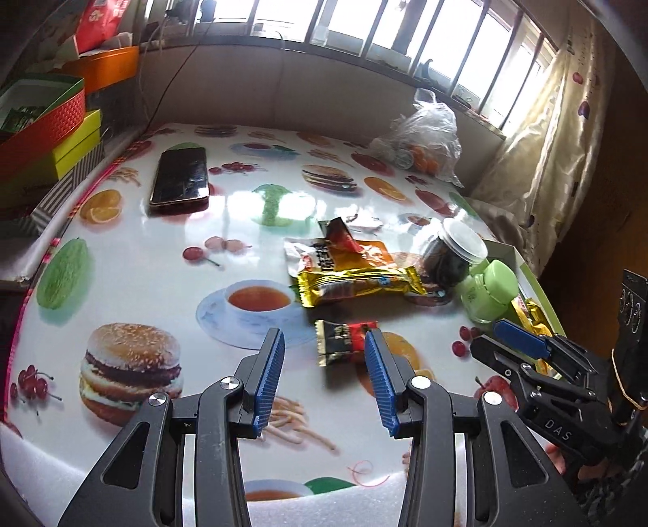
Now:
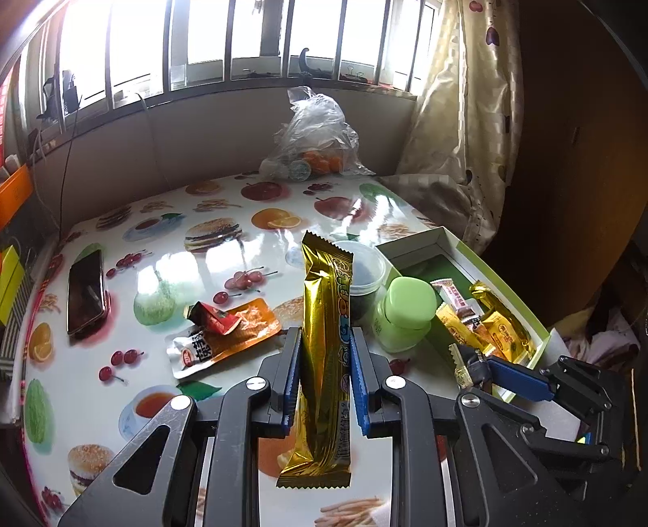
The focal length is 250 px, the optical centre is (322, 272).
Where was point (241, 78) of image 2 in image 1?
[373, 60]
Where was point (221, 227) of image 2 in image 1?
[337, 175]
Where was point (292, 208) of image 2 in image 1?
[398, 185]
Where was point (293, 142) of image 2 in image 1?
[408, 134]
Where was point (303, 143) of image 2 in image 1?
[416, 137]
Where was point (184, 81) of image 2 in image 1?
[324, 41]
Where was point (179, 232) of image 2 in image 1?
[293, 163]
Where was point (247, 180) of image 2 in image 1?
[355, 149]
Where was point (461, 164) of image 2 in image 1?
[527, 209]
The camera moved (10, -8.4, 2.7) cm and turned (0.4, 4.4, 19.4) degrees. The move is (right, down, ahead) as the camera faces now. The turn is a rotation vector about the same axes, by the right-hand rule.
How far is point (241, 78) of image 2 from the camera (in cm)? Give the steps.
Match in image 1: (373, 60)
Lens distortion: too large to triangulate
Depth by eye: about 42.7 cm
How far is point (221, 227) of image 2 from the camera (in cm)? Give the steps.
Match in image 1: (337, 175)
Lens distortion: too large to triangulate
Depth by eye: about 37.3 cm
